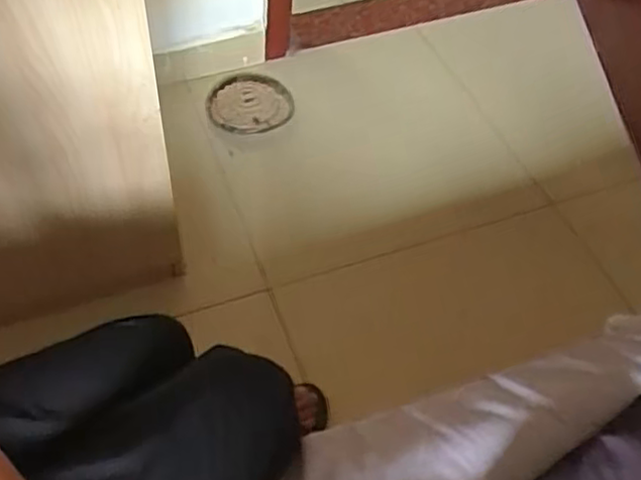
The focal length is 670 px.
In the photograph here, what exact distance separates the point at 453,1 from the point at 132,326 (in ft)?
4.454

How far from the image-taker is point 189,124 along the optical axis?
1.344m

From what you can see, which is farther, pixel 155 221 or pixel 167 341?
pixel 155 221

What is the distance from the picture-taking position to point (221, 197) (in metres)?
1.279

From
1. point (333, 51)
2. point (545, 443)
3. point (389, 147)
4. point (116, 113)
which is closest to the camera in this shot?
point (545, 443)

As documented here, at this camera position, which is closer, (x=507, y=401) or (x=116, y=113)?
(x=507, y=401)

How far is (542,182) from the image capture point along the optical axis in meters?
1.381

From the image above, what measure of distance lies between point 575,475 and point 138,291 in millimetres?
767

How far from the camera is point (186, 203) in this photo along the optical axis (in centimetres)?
123.6

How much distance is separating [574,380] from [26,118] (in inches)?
26.09

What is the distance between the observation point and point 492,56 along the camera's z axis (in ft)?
5.226

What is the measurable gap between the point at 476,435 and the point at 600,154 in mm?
926

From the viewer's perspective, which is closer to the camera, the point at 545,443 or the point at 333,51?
the point at 545,443

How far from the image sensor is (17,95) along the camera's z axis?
2.422 feet

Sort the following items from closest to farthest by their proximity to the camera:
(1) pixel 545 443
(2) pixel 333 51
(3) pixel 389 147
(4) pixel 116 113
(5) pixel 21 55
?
(1) pixel 545 443 → (5) pixel 21 55 → (4) pixel 116 113 → (3) pixel 389 147 → (2) pixel 333 51

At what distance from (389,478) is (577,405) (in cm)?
19.1

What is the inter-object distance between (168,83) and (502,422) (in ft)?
3.449

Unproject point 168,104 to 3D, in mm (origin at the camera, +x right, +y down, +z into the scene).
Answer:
(-330, -293, 1400)

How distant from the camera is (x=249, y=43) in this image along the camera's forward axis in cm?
140.0

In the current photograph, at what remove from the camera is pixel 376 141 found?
1.399m

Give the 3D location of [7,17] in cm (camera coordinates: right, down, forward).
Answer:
(-31.9, -22.7, 64.2)

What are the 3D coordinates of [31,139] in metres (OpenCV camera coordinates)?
(-0.362, -0.125, 0.801)

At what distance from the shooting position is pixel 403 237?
1.274 m
